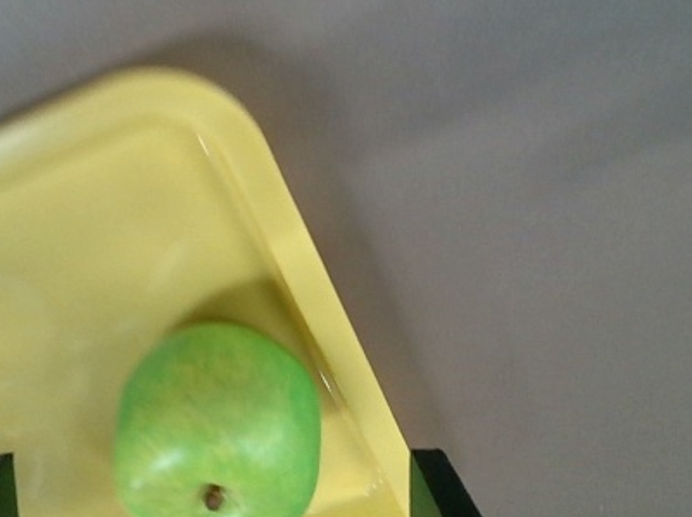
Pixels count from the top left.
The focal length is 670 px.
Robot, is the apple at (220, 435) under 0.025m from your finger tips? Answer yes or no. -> No
